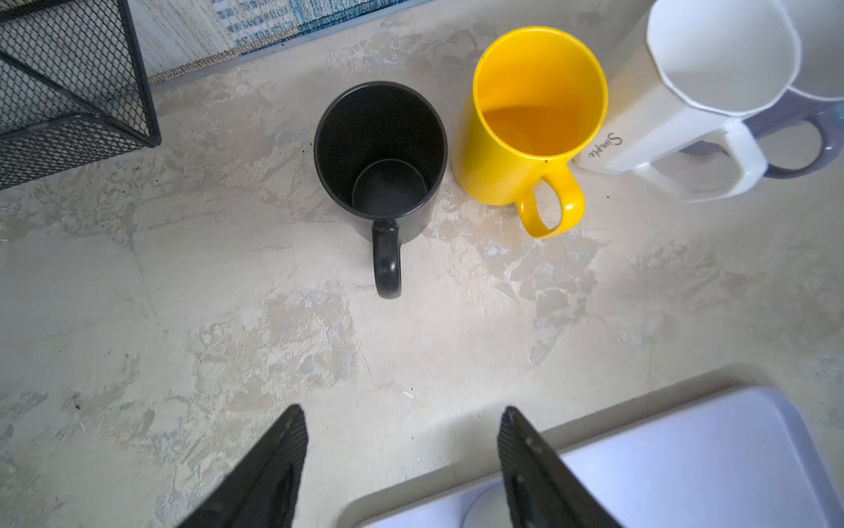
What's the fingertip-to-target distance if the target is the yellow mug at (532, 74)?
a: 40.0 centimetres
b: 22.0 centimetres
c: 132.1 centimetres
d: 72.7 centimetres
b: 22.0 centimetres
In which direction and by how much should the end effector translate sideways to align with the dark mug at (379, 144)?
Left: 1.8 centimetres.
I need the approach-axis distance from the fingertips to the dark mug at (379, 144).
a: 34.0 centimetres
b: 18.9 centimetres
b: 18.9 centimetres
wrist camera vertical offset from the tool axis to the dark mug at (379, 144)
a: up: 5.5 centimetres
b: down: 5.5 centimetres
a: up: 5.5 centimetres
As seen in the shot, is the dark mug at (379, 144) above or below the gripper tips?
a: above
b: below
a: above
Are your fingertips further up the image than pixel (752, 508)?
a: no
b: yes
b: yes
